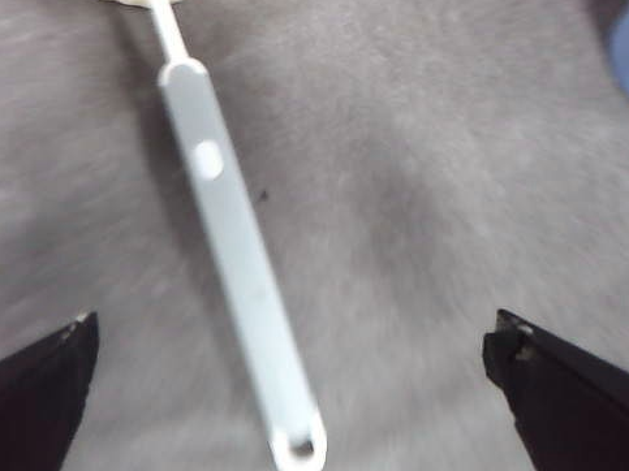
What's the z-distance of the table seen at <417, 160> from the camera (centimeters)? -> Depth: 25.9 cm.
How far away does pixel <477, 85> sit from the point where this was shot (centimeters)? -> I'd say 26.9 cm.
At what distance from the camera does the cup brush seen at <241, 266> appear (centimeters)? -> 22.9 cm.
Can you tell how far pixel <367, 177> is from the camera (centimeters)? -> Roughly 25.5 cm.
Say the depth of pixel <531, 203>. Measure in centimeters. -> Depth: 26.1 cm.
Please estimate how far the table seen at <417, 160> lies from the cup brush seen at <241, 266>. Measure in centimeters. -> I'd say 9.1 cm.
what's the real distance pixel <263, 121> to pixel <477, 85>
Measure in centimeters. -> Around 9.9 cm, point to point.
